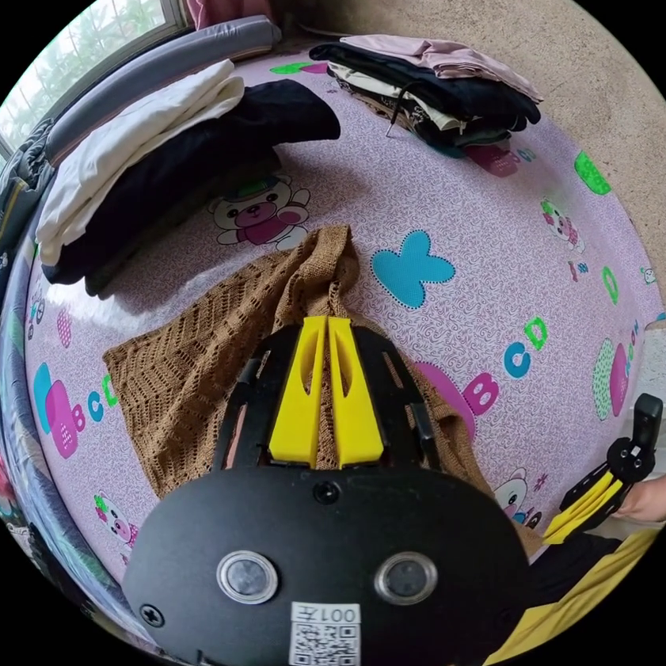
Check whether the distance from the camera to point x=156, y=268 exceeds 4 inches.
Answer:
Yes
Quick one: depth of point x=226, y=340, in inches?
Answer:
7.6 inches
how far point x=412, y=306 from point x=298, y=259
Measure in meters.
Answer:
0.132 meters
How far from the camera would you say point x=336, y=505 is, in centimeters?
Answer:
4.5 centimeters
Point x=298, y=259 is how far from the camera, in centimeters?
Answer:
21.2 centimeters
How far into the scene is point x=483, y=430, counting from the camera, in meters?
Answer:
0.208 meters
